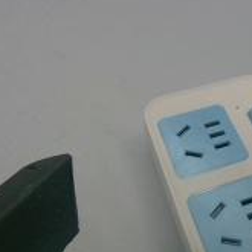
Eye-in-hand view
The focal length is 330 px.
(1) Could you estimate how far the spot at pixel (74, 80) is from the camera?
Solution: I'd say 226 mm.
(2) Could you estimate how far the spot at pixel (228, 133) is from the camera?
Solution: I'd say 151 mm.
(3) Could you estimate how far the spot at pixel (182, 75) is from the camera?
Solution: I'd say 217 mm.
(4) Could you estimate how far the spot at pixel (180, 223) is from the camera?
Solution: I'd say 131 mm.
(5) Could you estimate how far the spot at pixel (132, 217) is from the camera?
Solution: I'd say 164 mm.
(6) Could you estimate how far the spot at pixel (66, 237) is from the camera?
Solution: I'd say 90 mm.
